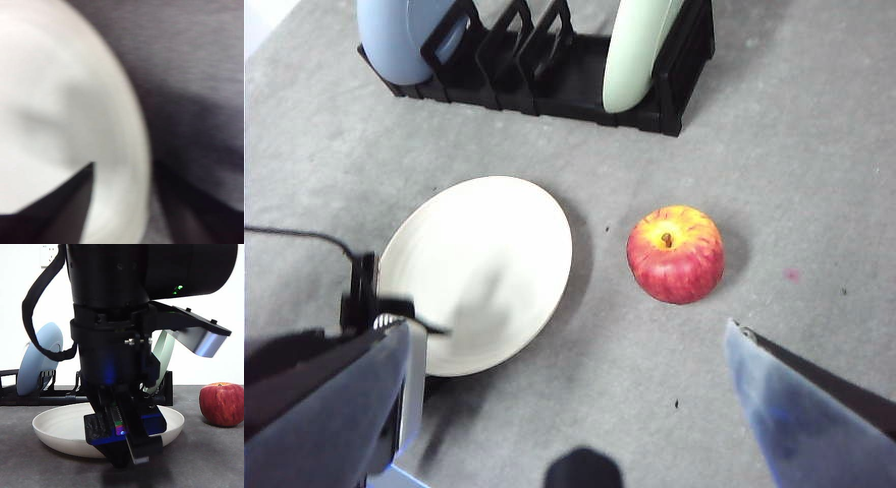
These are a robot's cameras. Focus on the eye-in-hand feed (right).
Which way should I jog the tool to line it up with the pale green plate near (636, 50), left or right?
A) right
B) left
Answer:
A
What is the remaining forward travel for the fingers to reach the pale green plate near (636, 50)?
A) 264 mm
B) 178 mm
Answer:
A
